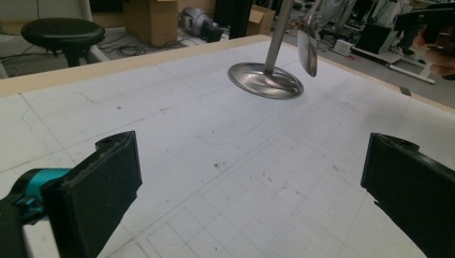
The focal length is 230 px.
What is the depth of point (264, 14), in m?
2.607
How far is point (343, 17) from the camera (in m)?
3.605
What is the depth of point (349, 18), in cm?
369.2
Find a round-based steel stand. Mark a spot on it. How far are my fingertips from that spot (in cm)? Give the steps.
Where the fingertips would meet: at (247, 144), depth ~ 11.4 cm
Round-based steel stand: at (277, 84), depth ~ 43.5 cm
Forward = object depth - fingertip depth = 43.5 - 11.4 = 32.1 cm
Right of the fingertips ~ 8.3 cm
Down from the fingertips ~ -9.1 cm
Straight-line distance = sqrt(forward**2 + right**2 + down**2) = sqrt(32.1**2 + 8.3**2 + (-9.1)**2) = 34.4 cm
